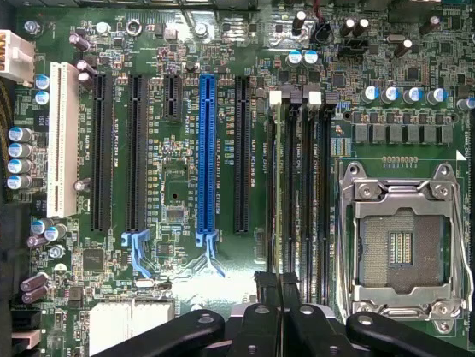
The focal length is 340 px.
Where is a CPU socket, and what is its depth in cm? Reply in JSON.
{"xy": [402, 266], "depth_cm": 20.1}
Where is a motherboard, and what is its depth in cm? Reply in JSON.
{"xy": [208, 148], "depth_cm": 19.6}
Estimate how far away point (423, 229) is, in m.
0.20
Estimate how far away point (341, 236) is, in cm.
20.1
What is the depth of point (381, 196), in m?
0.20
